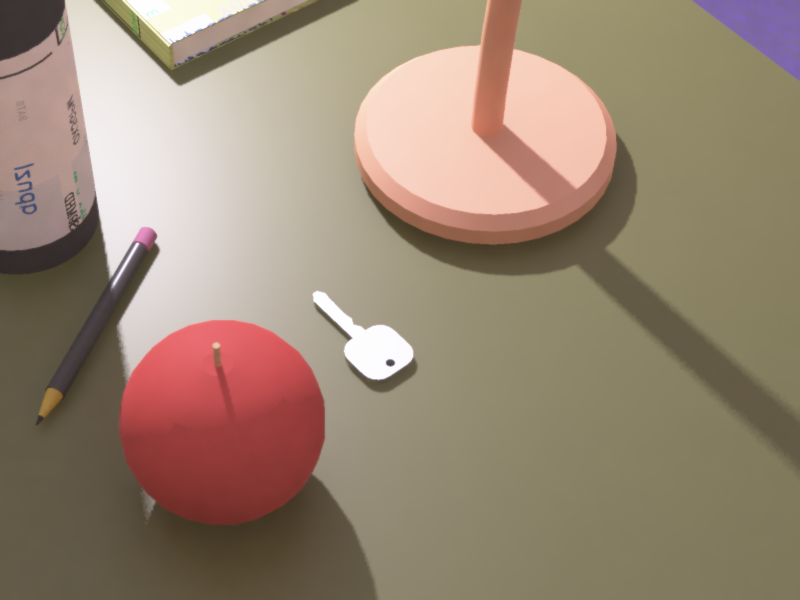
measured depth of the pen seen at (97, 321) ... 665 millimetres
the key seen at (369, 345) range from camera ... 666 millimetres
d(the surface at (86, 52), the key seen at (369, 345)) ... 218 millimetres
measured distance the surface at (205, 499) to the pen seen at (97, 321) ... 120 millimetres
